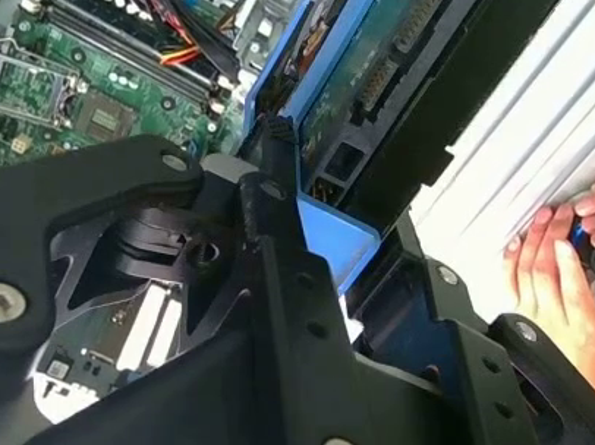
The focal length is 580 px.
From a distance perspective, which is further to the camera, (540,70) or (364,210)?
(540,70)

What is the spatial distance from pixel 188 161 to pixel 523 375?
7.6cm

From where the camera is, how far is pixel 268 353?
0.075 meters

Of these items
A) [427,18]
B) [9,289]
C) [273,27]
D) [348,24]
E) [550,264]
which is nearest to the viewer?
[9,289]

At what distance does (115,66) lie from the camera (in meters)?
0.437

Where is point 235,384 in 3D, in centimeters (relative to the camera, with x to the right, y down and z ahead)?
(-0.8, 2.1, 7.5)

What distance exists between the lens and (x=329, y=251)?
0.422ft

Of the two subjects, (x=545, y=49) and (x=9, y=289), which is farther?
(x=545, y=49)

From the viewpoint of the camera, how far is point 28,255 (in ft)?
0.237

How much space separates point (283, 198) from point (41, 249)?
0.171ft

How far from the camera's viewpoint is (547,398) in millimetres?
105

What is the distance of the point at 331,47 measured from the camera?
144 mm

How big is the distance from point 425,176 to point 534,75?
374 millimetres

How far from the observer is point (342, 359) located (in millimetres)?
77

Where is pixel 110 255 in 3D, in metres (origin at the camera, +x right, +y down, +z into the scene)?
(-0.034, 0.006, 0.106)

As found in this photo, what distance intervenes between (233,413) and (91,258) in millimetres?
46

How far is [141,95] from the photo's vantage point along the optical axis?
1.477 ft

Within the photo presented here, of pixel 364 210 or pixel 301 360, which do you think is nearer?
pixel 301 360

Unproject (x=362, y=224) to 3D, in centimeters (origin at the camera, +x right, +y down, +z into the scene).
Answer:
(1.4, 0.0, 12.9)

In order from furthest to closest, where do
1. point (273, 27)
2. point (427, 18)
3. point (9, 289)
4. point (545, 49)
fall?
point (545, 49) > point (273, 27) > point (427, 18) > point (9, 289)

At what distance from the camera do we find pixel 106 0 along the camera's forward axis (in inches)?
16.10

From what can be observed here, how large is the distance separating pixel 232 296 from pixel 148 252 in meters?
0.021

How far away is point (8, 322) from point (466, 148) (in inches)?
17.91
